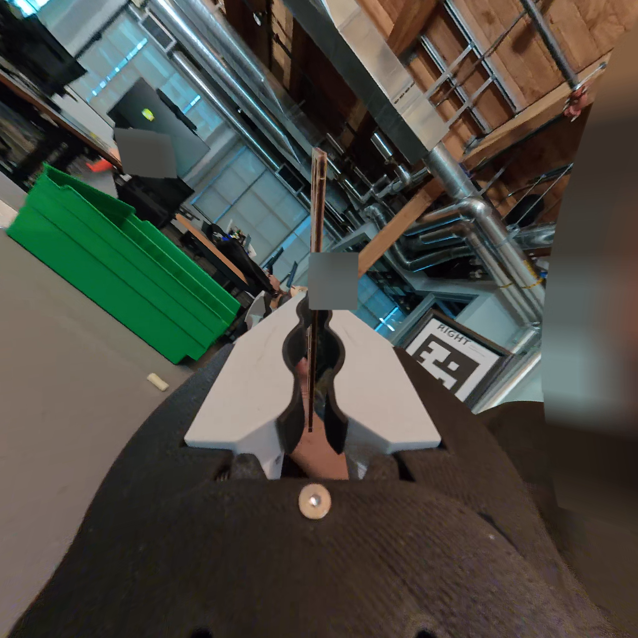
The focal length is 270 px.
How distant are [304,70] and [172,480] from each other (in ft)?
17.293

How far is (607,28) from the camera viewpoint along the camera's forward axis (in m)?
1.658

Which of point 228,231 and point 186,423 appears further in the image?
point 228,231

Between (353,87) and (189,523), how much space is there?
123.82 inches

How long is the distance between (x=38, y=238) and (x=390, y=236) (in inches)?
113.98

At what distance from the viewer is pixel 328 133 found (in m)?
4.112

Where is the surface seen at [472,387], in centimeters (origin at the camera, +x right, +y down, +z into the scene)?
(40.2, 17.9, 69.9)

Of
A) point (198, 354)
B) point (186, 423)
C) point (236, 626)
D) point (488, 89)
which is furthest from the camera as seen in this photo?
point (488, 89)

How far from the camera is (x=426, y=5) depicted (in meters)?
2.059

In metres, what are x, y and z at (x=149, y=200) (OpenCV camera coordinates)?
(-1.760, -1.223, 2.772)

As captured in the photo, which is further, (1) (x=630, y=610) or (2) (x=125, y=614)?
(1) (x=630, y=610)

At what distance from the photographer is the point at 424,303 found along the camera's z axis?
13.363 feet

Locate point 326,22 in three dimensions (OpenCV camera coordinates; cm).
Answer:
(5.8, -228.2, 206.2)

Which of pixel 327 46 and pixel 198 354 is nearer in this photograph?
pixel 198 354

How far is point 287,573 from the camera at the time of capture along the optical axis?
0.042 metres

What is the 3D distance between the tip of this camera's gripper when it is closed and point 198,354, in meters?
0.308

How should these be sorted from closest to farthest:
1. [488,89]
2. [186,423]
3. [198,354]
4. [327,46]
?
1. [186,423]
2. [198,354]
3. [327,46]
4. [488,89]

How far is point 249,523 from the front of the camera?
0.047 m

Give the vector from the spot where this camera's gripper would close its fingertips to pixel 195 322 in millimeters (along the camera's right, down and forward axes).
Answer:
(-176, 20, 231)

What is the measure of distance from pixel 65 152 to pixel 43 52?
667mm

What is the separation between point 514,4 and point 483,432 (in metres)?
3.182

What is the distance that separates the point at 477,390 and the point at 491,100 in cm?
303.3

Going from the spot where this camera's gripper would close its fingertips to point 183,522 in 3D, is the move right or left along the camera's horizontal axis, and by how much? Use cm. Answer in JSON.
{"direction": "left", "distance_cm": 2.4}

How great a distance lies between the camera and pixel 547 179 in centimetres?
256.8

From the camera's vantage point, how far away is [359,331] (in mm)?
102

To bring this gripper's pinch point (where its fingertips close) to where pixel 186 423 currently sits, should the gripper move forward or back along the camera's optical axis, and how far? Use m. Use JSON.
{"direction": "back", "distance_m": 0.085}

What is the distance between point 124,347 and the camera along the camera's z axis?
1.118ft
